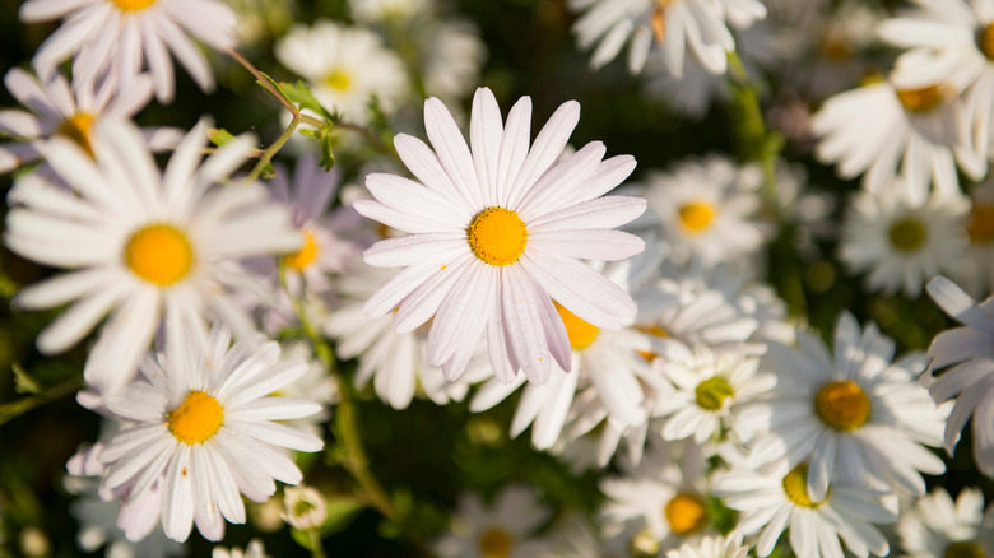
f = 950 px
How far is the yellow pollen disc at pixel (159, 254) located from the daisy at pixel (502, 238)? I'd say 6.4 centimetres.
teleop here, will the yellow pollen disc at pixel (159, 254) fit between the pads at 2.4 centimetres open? Yes.
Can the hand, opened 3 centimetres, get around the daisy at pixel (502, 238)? No.
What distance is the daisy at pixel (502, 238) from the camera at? Approximately 18.8 centimetres.
